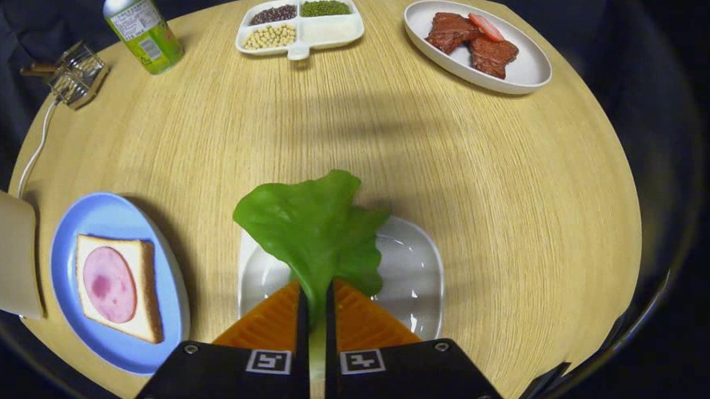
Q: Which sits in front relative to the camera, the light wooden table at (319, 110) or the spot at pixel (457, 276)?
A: The spot at pixel (457, 276)
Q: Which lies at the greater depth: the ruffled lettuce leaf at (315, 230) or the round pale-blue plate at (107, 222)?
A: The round pale-blue plate
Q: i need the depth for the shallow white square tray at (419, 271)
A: Roughly 17.7 cm
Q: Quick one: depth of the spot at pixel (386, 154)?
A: Roughly 21.8 cm
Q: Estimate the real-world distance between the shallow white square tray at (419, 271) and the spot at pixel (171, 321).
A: Roughly 20.1 cm
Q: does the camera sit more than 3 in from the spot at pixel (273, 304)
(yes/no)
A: Yes
